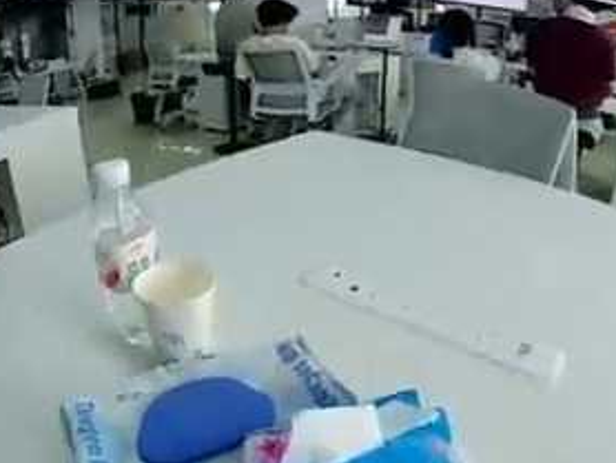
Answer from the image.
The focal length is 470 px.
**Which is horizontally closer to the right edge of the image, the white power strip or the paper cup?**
The white power strip

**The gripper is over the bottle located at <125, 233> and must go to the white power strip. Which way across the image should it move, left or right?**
Right

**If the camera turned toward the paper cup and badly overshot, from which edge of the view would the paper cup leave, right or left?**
Right

